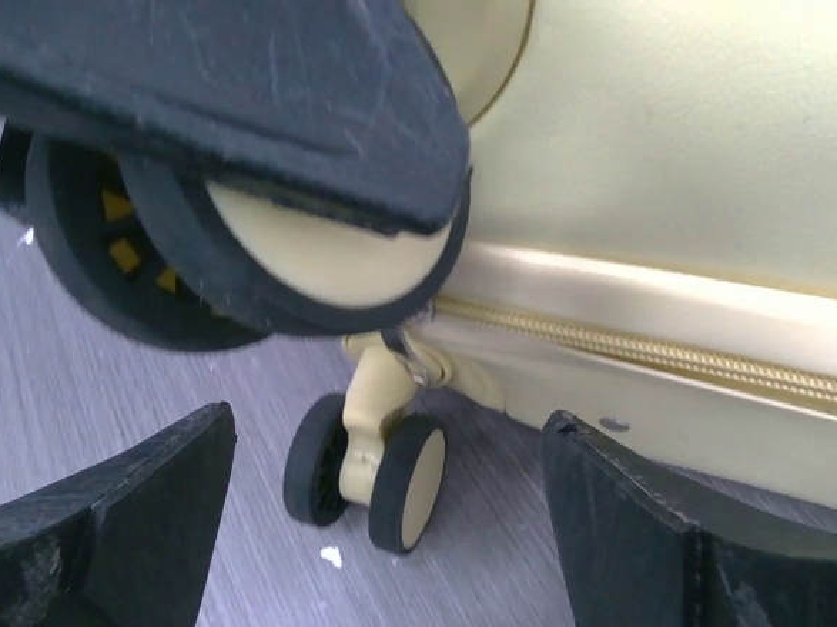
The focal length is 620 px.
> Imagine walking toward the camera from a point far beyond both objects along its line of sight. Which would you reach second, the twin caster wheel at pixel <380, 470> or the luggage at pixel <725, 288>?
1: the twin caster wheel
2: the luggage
2: the luggage
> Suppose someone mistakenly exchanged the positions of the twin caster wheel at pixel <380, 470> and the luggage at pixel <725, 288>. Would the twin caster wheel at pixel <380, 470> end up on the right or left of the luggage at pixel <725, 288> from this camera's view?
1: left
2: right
2: right
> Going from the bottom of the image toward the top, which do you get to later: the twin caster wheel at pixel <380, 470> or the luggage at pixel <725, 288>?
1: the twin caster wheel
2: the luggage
2: the luggage
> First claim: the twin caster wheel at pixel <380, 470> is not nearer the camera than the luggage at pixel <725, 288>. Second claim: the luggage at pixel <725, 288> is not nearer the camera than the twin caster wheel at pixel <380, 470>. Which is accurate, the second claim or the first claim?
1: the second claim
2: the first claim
2: the first claim
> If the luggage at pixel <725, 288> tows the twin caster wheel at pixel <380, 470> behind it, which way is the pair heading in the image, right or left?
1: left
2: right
2: right
